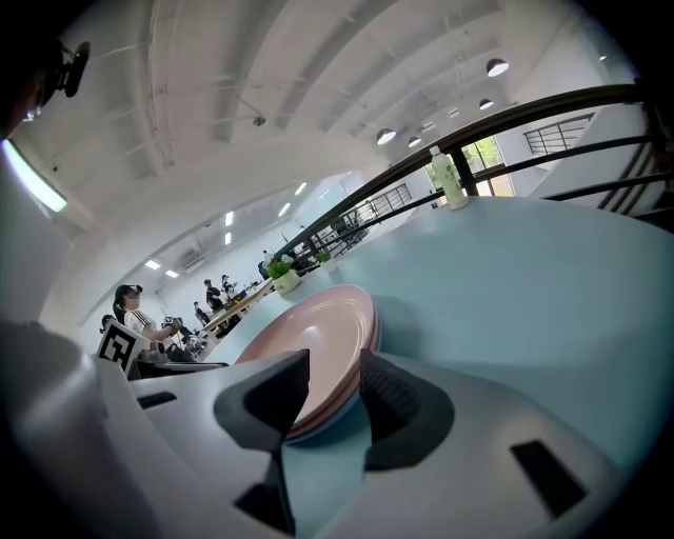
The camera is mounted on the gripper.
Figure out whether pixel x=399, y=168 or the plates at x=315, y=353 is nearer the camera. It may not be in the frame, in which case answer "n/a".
The plates at x=315, y=353, I think.

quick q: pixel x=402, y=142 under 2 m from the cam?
No.

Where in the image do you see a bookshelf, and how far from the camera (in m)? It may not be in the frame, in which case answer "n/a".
n/a

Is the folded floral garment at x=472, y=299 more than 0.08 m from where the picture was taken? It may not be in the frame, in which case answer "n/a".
n/a

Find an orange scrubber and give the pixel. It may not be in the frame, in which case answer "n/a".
n/a

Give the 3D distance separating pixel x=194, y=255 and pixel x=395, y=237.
Roughly 6.68 m.

